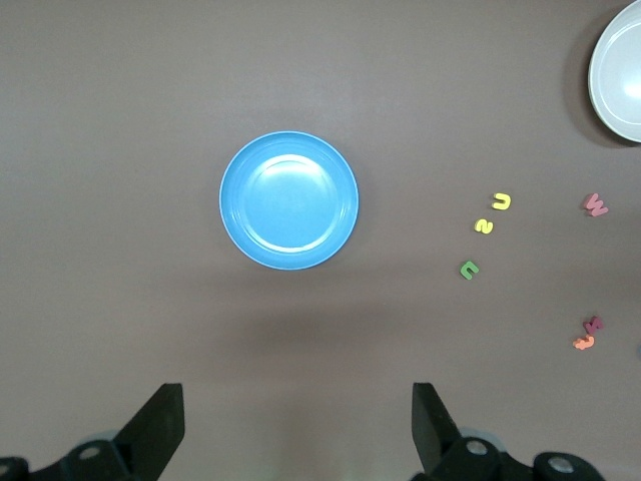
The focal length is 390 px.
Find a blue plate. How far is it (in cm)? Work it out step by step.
Position in the image: (288, 200)
Edges: (219, 200), (359, 200)
Size in pixels = 359 - 219 = 140 px
Physical size: about 19.8 cm
Depth = focal length * physical size / size in pixels = 390 * 19.8 / 140 = 55.2 cm
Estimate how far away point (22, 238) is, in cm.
57.4
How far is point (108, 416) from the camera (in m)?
0.627
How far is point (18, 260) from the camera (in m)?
0.579
